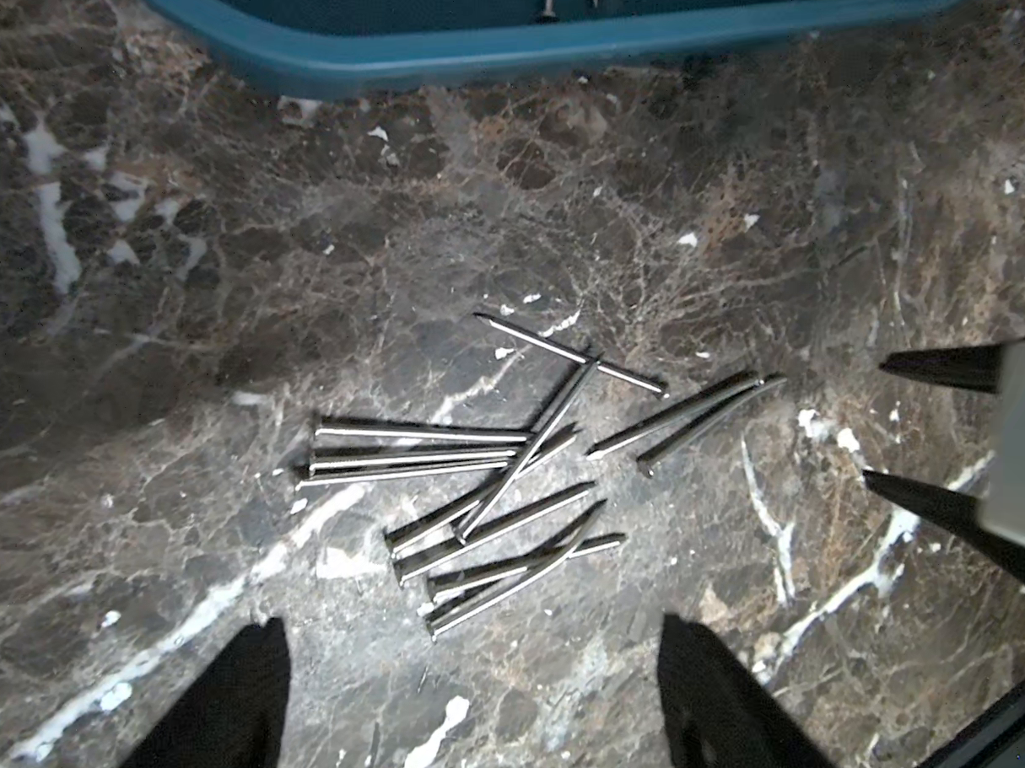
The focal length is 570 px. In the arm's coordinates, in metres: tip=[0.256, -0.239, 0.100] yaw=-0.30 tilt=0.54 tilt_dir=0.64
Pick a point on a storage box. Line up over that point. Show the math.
Storage box: pixel (470, 51)
Spot straight below the gripper: (383, 491)
Offset right in the picture ≈ 0.005 m
Offset up in the picture ≈ 0.099 m
Picture right, in the arm's axes = (cos(yaw), sin(yaw)) = (cos(-0.30), sin(-0.30)) = (0.955, -0.296)
Picture up, in the arm's axes = (-sin(yaw), cos(yaw)) = (0.296, 0.955)
Move = offset right × picture right + offset up × picture up = 0.005 × (0.955, -0.296) + 0.099 × (0.296, 0.955) = (0.034, 0.093) m
Goal = tip + move = (0.256, -0.239) + (0.034, 0.093) = (0.290, -0.146) m
Length of the move = √(0.034² + 0.093²) = 0.099 m
Lined up already (within 0.02 m)? 0.099 ≥ 0.02, so no
